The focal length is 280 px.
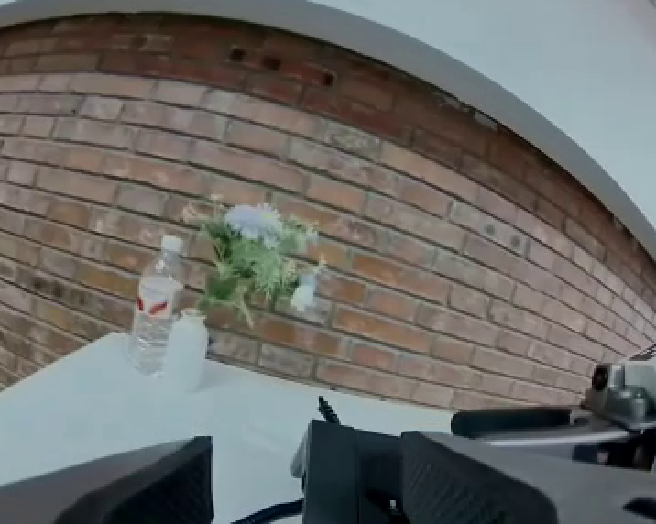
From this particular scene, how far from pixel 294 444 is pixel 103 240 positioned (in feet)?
1.761

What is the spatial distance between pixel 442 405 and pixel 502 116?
0.683 metres

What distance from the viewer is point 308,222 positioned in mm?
542

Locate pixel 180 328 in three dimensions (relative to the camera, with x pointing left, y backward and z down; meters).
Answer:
(0.216, -0.364, 0.094)

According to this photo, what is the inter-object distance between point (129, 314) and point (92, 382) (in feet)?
0.696

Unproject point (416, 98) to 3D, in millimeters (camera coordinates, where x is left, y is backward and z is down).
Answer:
(-198, -575, -367)

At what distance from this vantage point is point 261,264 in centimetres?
33.5

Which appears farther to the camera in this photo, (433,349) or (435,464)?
(433,349)

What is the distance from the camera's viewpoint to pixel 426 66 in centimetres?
48.4

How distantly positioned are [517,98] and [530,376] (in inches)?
27.25

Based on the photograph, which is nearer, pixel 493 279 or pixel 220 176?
pixel 220 176

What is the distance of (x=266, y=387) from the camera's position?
18.85 inches

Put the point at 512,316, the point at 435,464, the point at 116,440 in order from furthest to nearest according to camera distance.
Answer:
1. the point at 512,316
2. the point at 116,440
3. the point at 435,464

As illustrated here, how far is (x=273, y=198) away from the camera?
53.1 centimetres

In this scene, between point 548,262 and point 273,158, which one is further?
point 548,262

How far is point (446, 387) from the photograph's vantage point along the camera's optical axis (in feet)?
1.975

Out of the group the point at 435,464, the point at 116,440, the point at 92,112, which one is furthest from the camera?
the point at 92,112

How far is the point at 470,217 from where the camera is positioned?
0.599m

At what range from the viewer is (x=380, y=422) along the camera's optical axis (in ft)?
1.563

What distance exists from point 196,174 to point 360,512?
57.9cm

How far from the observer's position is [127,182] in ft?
1.583

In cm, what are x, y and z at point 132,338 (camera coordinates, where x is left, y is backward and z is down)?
(30.7, -36.5, 11.3)

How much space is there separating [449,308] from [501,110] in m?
0.446
